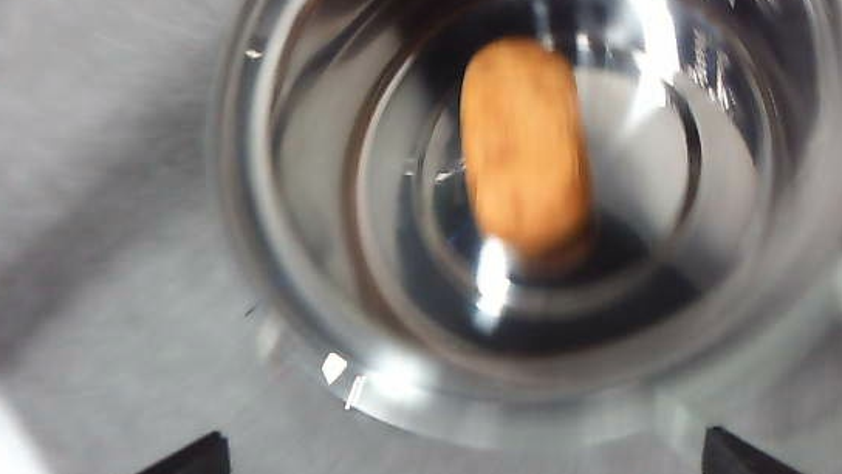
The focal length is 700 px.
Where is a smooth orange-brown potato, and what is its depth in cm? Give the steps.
Position in the image: (520, 115)
Edges: (508, 39), (540, 260)
Span in the image = √((540 − 508)² + (260 − 39)²) = 223 px
Real span ≈ 9.4 cm
Depth = focal length × real span ÷ span in the image = 700 × 9.4 ÷ 223 = 29.5 cm
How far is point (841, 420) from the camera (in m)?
0.312
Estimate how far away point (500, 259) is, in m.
0.333
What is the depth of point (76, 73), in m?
0.470
